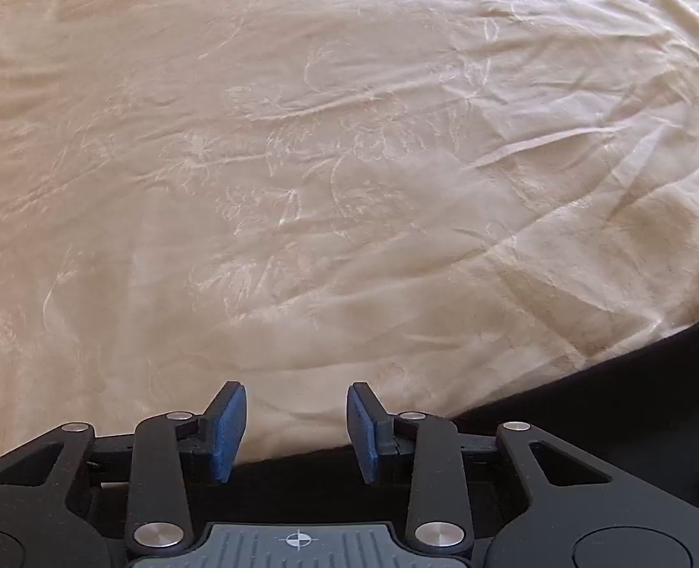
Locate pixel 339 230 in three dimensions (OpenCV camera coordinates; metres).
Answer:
(-0.006, -0.035, 0.311)

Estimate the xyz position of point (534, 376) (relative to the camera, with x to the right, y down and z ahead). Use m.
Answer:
(0.106, 0.052, 0.252)

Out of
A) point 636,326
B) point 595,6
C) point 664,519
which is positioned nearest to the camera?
point 664,519

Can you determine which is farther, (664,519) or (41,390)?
(41,390)

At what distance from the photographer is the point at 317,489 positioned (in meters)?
0.24

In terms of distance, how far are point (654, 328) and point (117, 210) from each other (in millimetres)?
406

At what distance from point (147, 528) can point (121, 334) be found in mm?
276

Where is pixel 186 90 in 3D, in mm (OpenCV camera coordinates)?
(-154, -189, 412)

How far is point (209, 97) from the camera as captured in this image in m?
0.40

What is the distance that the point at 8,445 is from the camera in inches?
10.85

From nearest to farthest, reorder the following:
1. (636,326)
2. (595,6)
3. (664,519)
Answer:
(664,519), (636,326), (595,6)

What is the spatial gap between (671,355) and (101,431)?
367 millimetres

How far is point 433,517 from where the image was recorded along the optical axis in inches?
2.56

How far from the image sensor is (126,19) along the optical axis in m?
0.52

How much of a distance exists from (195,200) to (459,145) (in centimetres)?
20.2

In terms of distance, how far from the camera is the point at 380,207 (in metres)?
0.31

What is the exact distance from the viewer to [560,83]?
1.111 ft

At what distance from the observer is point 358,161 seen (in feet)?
1.10

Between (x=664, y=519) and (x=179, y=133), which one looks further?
(x=179, y=133)

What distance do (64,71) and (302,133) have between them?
0.39 meters

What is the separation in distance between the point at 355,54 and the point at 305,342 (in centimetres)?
26.8

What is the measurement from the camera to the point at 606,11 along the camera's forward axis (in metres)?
0.37

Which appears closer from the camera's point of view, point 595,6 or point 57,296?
point 57,296
